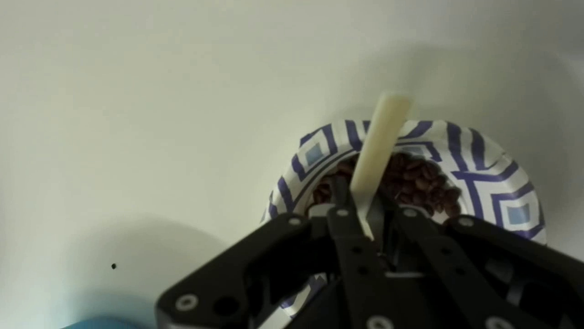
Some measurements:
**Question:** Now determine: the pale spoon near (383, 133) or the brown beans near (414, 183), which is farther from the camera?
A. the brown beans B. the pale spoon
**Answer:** A

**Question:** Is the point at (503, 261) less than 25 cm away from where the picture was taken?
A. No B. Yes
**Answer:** B

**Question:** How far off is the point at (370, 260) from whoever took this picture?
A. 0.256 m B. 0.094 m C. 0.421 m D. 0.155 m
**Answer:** B

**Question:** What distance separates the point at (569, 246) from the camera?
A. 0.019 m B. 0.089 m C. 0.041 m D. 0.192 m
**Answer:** D

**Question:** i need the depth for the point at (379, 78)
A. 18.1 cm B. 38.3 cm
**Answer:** A

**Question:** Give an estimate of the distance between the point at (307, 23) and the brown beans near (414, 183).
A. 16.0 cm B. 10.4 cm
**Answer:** B

